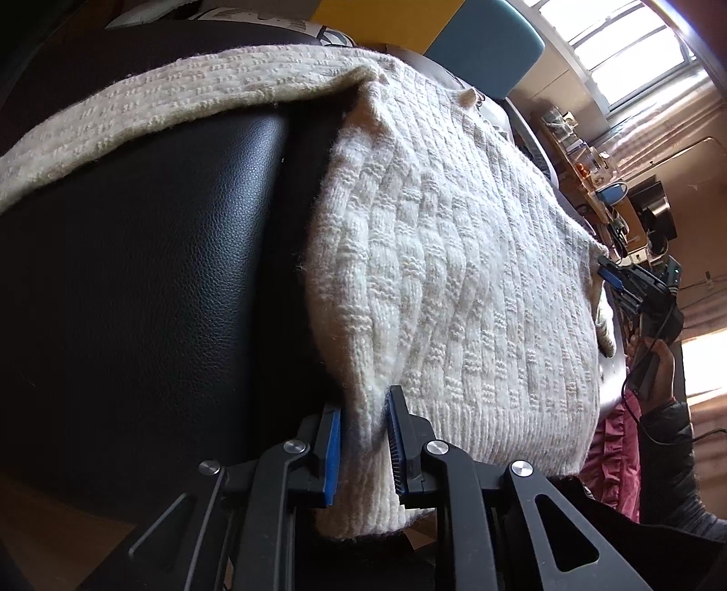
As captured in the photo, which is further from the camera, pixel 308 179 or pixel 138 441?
pixel 308 179

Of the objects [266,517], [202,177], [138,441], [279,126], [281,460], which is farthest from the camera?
[279,126]

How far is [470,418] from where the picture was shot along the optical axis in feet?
0.542

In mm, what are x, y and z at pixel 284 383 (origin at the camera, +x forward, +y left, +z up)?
(135, 40, -32)

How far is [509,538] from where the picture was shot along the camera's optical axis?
0.052 meters

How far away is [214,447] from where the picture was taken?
116 millimetres

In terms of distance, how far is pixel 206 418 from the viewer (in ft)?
0.388

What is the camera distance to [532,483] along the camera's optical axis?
6.0 centimetres

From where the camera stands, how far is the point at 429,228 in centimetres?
17.9

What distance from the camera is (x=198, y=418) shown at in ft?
0.382

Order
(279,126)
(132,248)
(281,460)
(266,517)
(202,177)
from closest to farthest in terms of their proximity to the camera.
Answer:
(266,517), (281,460), (132,248), (202,177), (279,126)

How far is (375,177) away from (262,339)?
120mm

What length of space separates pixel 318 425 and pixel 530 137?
3.523 feet

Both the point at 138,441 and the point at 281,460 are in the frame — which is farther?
the point at 138,441

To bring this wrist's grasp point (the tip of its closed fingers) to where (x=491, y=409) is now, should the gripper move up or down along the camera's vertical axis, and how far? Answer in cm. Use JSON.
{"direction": "down", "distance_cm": 2.9}

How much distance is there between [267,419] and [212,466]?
6.0cm

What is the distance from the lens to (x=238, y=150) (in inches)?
6.05

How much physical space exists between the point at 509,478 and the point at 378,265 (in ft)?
0.376

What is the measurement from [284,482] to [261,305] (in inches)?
3.93

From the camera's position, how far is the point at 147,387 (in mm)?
108

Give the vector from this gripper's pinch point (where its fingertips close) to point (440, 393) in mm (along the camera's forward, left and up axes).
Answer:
(26, -46, -9)

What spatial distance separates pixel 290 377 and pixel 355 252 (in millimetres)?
71

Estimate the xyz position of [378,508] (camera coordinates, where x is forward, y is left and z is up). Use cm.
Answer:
(11.4, -0.7, -9.2)

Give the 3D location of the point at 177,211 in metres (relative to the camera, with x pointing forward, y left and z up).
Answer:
(0.133, 0.112, 0.065)

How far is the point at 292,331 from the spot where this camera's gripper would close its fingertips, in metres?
0.047

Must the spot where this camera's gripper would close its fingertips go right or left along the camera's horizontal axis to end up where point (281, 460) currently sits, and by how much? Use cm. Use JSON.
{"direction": "left", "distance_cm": 2.4}

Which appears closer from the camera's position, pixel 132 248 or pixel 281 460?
pixel 281 460
